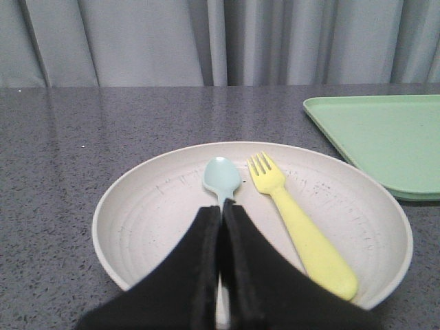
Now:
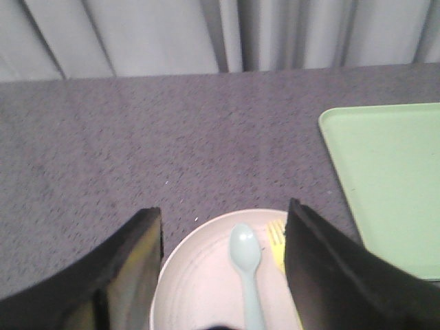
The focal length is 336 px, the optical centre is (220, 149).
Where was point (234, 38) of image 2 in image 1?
[219, 52]
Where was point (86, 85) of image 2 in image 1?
[69, 92]
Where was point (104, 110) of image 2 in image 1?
[82, 103]
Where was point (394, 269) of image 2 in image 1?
on the gripper
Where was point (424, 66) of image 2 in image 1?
[401, 84]
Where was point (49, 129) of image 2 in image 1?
[20, 113]
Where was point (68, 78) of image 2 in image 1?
[51, 86]
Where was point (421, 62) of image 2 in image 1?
[397, 82]
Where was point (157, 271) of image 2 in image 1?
on the gripper
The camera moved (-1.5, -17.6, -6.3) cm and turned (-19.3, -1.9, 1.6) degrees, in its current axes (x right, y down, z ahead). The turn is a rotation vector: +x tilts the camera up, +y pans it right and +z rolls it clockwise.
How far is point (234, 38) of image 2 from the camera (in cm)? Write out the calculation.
Same point in image 1: (219, 52)
Lens distortion: small
With the camera's turn undone = (219, 52) rotated by (19.3, 1.9, -1.6) degrees = (226, -90)
Disparity in y = -90 − 38 = -128 px
Pixels from centre = -90 − 149 = -239 px
Depth = (focal length × move down − pixels from centre × move ahead) / disparity = (336 × (-17.6) − (-239) × (-6.3)) / (-128) = (-5913.6 − 1505.7) / (-128) = -7419.3 / (-128) = 58.0 cm
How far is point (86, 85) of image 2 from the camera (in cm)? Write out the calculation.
Same point in image 1: (69, 92)
Lens distortion: small
With the camera's turn undone = (69, 92) rotated by (19.3, 1.9, -1.6) degrees = (61, -30)
Disparity in y = -30 − 85 = -115 px
Pixels from centre = -30 − 149 = -179 px
Depth = (focal length × move down − pixels from centre × move ahead) / disparity = (336 × (-17.6) − (-179) × (-6.3)) / (-115) = (-5913.6 − 1127.7) / (-115) = -7041.3 / (-115) = 61.2 cm
